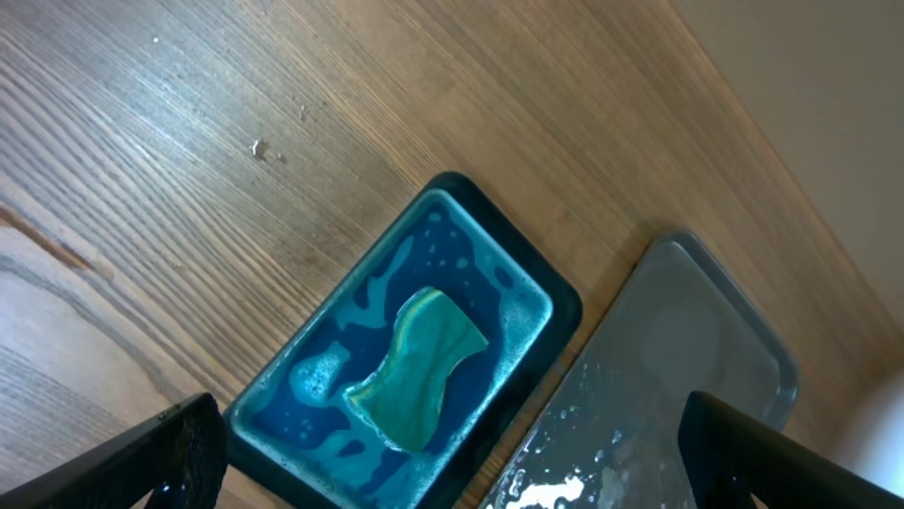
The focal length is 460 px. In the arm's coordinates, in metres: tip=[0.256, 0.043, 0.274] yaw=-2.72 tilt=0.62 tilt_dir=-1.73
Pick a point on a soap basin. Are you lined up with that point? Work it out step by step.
Soap basin: pixel (305, 446)
Where the gripper would land if lowered vertically: (316, 314)
Error right in the image ≈ -0.005 m
Error up in the image ≈ -0.102 m
Image right, in the arm's axes = (cos(yaw), sin(yaw)) = (cos(-2.72), sin(-2.72)) = (-0.912, -0.409)
Image up, in the arm's axes = (-sin(yaw), cos(yaw)) = (0.409, -0.912)
Move = error right * image right + error up * image up = -0.005 * (-0.912, -0.409) + (-0.102) * (0.409, -0.912) = (-0.037, 0.095) m
Goal = tip + move = (0.256, 0.043) + (-0.037, 0.095) = (0.219, 0.138) m
Distance to move = sqrt((-0.037)^2 + 0.095^2) = 0.102 m
Lined up (within 0.02 m)? 0.102 >= 0.02, so no
